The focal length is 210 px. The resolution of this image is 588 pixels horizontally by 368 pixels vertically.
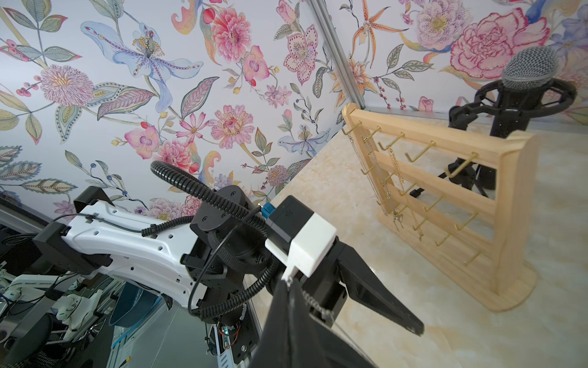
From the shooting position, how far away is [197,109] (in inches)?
25.50

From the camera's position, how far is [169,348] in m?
0.620

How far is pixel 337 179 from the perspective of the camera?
2.196ft

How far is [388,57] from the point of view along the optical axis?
0.629m

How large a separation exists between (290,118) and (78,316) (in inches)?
55.14

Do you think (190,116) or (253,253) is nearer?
(253,253)

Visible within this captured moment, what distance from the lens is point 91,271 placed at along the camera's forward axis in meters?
0.266

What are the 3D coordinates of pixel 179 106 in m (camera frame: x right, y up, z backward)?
(-0.327, 0.198, -0.624)

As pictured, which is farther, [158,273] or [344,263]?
[158,273]

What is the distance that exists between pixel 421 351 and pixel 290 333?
38.5 cm

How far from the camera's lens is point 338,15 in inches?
26.63

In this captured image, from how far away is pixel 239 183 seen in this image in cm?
78.5

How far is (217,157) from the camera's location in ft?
2.364

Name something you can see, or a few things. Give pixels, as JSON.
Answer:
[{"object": "necklace", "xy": [313, 304]}]

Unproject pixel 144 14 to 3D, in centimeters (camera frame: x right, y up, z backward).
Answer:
(-36.8, 38.9, -52.8)

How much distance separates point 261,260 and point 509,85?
15.74 inches

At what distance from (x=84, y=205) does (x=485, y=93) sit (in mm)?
631

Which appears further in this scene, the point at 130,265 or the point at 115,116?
the point at 115,116
